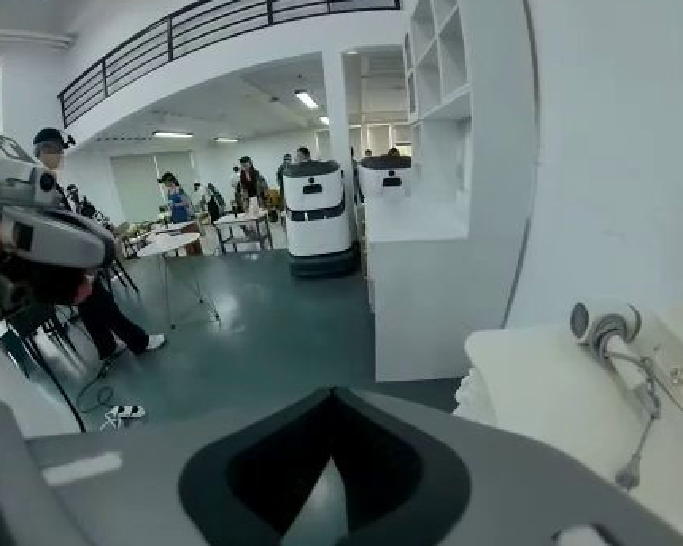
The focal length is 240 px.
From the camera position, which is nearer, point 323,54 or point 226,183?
point 323,54

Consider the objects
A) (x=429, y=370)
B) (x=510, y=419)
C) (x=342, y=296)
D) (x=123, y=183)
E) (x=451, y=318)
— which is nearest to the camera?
(x=510, y=419)

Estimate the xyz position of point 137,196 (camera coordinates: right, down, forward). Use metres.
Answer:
(-4.342, -1.670, 4.066)

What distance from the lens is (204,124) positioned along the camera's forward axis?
159.27 inches

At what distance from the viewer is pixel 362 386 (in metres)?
1.190

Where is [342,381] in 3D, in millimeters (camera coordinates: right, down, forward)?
(6, 591, 1233)

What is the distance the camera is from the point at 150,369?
52.12 inches

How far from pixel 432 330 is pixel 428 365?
0.742 ft

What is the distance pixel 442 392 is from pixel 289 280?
1760mm

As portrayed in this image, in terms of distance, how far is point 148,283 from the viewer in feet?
8.723

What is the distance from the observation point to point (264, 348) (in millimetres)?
1520

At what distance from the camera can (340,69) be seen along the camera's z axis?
7.547ft

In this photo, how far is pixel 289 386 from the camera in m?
1.229

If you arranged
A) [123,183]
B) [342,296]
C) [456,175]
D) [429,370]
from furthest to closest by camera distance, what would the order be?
[123,183]
[342,296]
[456,175]
[429,370]

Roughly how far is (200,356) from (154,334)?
25.65 inches

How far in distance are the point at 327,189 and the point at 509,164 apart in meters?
1.577

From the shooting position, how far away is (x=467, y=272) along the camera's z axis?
0.889m

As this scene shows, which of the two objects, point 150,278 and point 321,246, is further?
point 150,278

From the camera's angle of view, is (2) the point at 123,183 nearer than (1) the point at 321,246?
No

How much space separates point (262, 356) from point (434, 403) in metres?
1.047

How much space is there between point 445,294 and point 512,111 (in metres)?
0.720

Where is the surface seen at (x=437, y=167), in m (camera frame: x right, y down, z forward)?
(0.590, -0.649, 1.356)

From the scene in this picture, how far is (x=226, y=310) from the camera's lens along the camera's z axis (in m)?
1.972
